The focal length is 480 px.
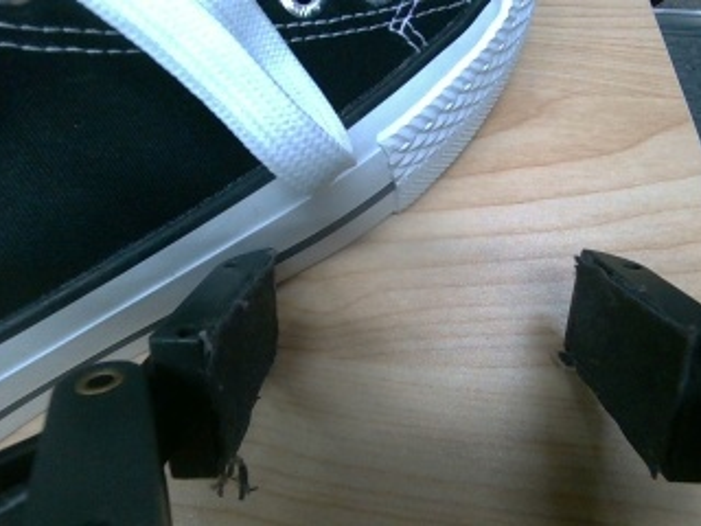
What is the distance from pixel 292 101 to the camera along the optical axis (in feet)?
0.234

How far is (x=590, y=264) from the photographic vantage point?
0.270 feet

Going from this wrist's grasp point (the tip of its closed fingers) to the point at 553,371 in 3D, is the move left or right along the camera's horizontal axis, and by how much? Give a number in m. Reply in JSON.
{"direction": "right", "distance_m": 0.029}

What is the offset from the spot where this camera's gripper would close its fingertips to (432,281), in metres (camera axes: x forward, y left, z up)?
(0.001, -0.005, 0.002)

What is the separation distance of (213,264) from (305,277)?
0.088 feet

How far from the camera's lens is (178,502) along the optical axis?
9.3 cm

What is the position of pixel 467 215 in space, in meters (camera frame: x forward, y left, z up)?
(0.121, -0.030, 0.012)

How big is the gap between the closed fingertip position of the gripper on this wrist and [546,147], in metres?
0.059

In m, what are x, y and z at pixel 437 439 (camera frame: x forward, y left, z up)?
(0.096, -0.018, -0.036)

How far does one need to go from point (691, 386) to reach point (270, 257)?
72 mm

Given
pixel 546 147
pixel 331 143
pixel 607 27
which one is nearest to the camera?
pixel 331 143

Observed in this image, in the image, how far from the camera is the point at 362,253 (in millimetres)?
117

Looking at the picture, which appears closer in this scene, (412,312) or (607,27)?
(412,312)

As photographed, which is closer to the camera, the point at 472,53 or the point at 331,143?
the point at 331,143

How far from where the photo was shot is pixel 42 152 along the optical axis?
77 mm

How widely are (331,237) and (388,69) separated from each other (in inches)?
1.51

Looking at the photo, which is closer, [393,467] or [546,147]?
[393,467]

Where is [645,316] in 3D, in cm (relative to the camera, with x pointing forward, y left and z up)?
(6.8, -4.3, -0.8)

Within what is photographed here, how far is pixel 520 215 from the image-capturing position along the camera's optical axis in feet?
0.394

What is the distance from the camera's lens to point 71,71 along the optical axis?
3.03 inches

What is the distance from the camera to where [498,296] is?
0.110 m

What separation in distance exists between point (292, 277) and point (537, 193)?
67mm

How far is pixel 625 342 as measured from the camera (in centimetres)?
7.2

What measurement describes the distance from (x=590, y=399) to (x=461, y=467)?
31 millimetres

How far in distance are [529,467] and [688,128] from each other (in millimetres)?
108

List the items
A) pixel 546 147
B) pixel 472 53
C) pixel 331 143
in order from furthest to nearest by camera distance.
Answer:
pixel 546 147, pixel 472 53, pixel 331 143

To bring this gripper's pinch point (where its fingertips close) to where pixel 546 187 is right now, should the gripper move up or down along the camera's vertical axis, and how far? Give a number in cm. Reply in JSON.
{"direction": "up", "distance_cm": 2.6}
